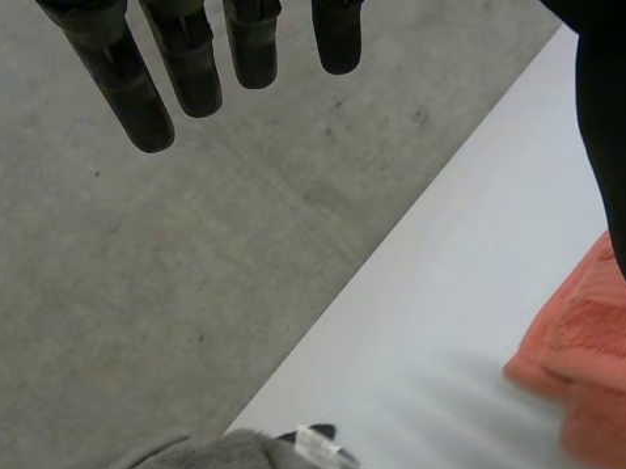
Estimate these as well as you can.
Does point (485, 359) lie farther from the camera than point (504, 229)?

no

Please report the distance between the lens and point (485, 380).

~12.5 inches

How far off is point (369, 345) from whoever took this picture?

~19.2 inches

how far away is point (565, 153) from the camera in this shot

~17.8 inches

